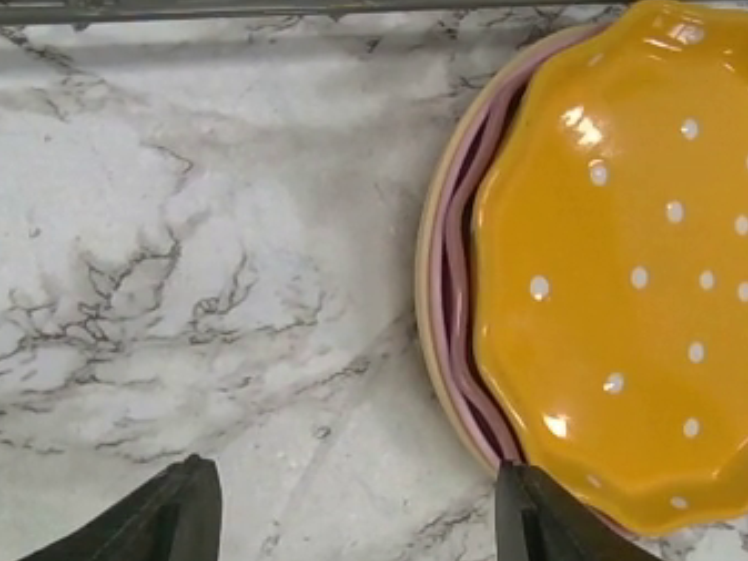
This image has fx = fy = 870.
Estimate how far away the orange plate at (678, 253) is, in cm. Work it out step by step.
True size ≈ 19.3 cm
Edge pixels: (675, 3), (675, 531)
Apparent size = 531 - 3 = 528 px
Depth = focal length * true size / apparent size = 870 * 19.3 / 528 = 31.8 cm
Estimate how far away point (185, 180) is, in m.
0.287
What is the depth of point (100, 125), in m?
0.272
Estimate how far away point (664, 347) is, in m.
0.337
